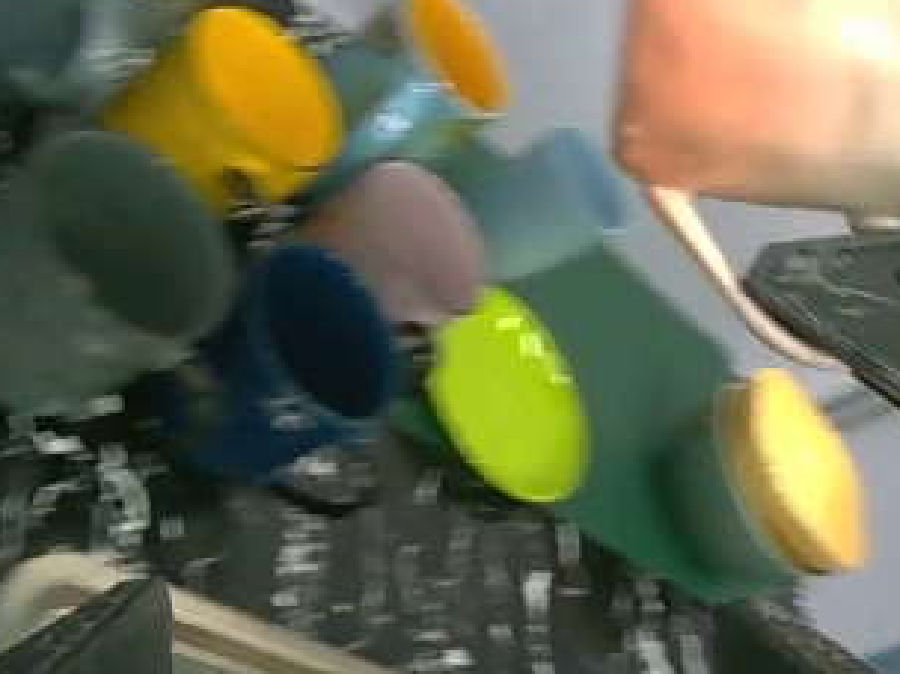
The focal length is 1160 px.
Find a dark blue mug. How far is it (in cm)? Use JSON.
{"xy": [313, 360], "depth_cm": 55.1}
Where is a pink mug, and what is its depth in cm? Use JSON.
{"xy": [848, 10], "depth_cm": 24.1}
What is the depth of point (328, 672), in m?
0.530
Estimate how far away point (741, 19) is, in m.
0.246
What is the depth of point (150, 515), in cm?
49.9
